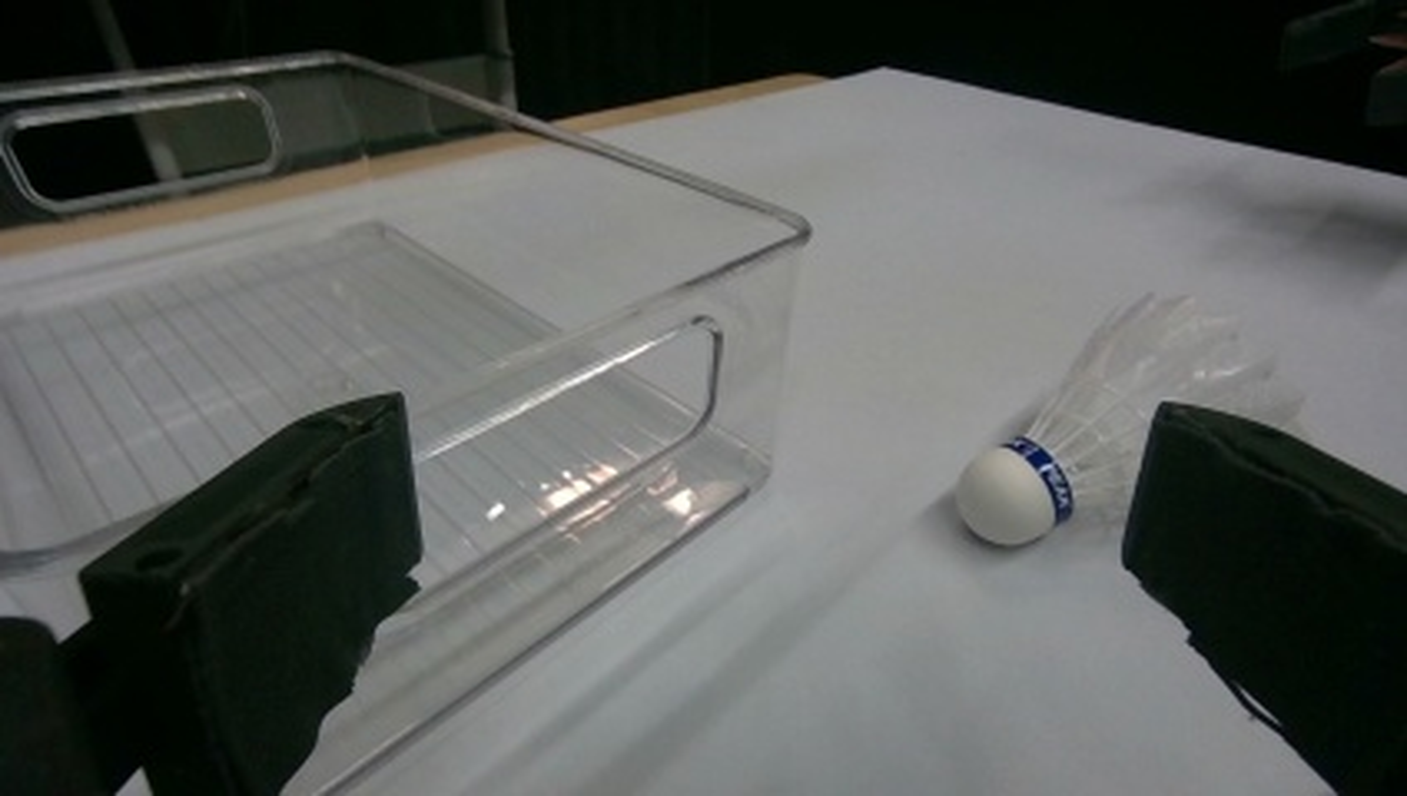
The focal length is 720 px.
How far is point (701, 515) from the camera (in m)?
0.20
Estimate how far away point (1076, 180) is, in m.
0.45
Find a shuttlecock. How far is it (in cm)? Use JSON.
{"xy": [1166, 353], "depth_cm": 18.7}
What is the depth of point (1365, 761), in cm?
6.4
